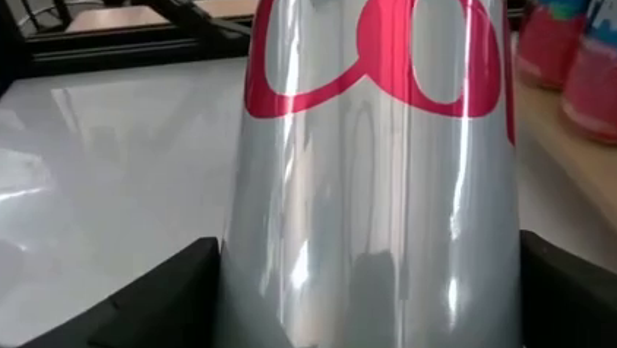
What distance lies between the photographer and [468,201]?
0.083 meters

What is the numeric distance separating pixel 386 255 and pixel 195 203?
0.291m

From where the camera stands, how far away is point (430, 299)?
0.249 ft

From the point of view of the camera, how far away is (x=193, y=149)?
1.333 feet

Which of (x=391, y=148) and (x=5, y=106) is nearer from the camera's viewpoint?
(x=391, y=148)

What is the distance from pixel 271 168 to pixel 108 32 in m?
0.542

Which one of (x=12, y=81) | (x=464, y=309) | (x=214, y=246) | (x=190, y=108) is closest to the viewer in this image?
(x=464, y=309)

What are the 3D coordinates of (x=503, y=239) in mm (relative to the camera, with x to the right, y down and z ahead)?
(36, 12, 85)

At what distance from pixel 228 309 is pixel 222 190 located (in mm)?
281

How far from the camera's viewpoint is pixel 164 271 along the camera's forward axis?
0.278 feet

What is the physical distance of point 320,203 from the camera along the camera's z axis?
0.268ft

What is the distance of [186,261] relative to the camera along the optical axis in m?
0.091

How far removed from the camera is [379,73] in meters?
0.087

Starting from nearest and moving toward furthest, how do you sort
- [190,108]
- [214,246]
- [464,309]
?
[464,309] < [214,246] < [190,108]

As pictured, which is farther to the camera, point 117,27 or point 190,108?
point 117,27

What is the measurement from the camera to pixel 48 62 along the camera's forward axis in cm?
52.3

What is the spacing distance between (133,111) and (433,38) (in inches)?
16.46

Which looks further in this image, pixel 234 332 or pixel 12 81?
pixel 12 81

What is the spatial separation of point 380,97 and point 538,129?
277mm

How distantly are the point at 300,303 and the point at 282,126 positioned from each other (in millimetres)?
33

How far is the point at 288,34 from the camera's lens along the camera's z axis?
9.6 cm

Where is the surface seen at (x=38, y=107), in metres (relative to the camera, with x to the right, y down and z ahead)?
(-0.270, -0.066, 0.480)

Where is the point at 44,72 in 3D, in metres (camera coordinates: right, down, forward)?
(-0.291, -0.112, 0.529)
